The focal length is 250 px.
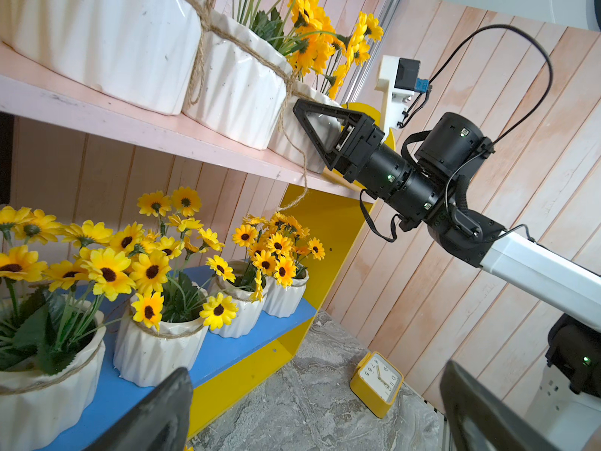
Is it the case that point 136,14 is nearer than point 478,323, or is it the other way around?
point 136,14

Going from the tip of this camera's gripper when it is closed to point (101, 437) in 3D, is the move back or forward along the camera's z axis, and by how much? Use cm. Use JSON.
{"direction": "back", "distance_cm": 3.2}

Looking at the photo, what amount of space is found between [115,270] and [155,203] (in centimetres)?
15.4

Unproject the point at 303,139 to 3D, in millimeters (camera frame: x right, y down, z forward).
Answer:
(4, -94, 298)

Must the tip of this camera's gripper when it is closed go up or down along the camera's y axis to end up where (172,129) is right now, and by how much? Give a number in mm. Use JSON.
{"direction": "up", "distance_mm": 106}

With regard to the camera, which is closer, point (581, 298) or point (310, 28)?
point (310, 28)

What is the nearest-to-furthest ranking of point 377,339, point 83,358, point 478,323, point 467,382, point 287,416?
point 467,382
point 83,358
point 287,416
point 478,323
point 377,339

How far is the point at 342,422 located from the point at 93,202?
2.001 ft

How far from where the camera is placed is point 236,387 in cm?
46.6

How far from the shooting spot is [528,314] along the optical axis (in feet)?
1.964

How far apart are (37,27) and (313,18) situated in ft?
0.643

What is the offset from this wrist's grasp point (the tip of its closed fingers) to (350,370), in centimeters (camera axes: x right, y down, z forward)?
(12.5, 30.1, 54.7)

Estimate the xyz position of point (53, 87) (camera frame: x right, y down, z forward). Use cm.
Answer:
(-10.6, -5.6, 11.7)

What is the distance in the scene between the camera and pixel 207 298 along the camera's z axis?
321 mm

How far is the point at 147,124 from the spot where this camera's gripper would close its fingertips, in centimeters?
14.3

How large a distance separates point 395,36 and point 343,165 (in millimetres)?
733

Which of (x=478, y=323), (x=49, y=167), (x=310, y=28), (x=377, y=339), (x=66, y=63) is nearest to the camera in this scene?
(x=66, y=63)

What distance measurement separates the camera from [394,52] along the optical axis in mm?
777

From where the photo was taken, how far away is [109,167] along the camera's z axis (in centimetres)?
46.1

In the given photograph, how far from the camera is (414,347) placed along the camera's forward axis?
75.1 centimetres

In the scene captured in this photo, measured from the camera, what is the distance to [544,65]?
581 millimetres

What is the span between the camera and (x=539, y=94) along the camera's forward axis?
1.922ft

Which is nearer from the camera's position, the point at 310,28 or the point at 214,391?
the point at 310,28

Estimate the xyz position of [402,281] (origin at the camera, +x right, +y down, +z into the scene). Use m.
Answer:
(0.322, 0.166, 0.769)

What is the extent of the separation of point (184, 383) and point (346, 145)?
23.4cm

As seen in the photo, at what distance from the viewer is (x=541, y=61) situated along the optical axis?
0.585m

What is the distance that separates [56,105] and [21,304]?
0.183 meters
